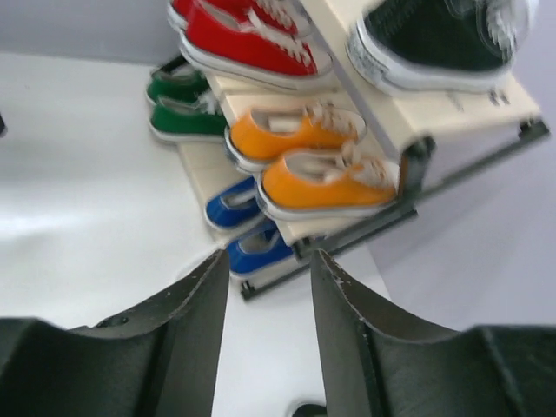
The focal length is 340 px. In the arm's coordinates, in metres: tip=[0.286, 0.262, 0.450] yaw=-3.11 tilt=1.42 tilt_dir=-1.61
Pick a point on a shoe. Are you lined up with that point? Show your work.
Shoe: pixel (408, 45)
Spot straight below the gripper: (136, 361)
Offset right in the picture ≈ 0.084 m
Offset up in the picture ≈ 0.156 m
Picture right, in the arm's axes = (cos(yaw), sin(yaw)) = (cos(-3.11), sin(-3.11)) = (-1.000, -0.032)
Picture up, in the arm's axes = (-sin(yaw), cos(yaw)) = (0.032, -1.000)
Move = offset right × picture right + offset up × picture up = 0.084 × (-1.000, -0.032) + 0.156 × (0.032, -1.000) = (-0.079, -0.159) m
Goal = tip + move = (0.286, 0.262) + (-0.079, -0.159) = (0.207, 0.103) m
Length of the move = √((-0.079)² + (-0.159)²) = 0.178 m
Lined up (within 0.02 m)? 0.178 ≥ 0.02, so no
